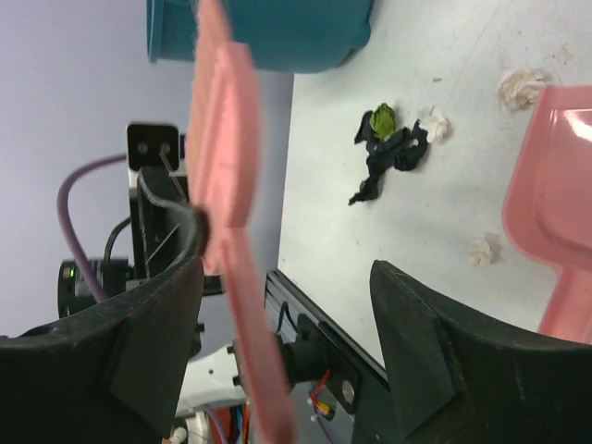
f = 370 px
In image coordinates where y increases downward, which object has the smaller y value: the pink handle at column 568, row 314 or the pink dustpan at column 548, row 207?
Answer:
the pink dustpan
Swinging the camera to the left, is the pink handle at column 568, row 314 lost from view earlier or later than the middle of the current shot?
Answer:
earlier
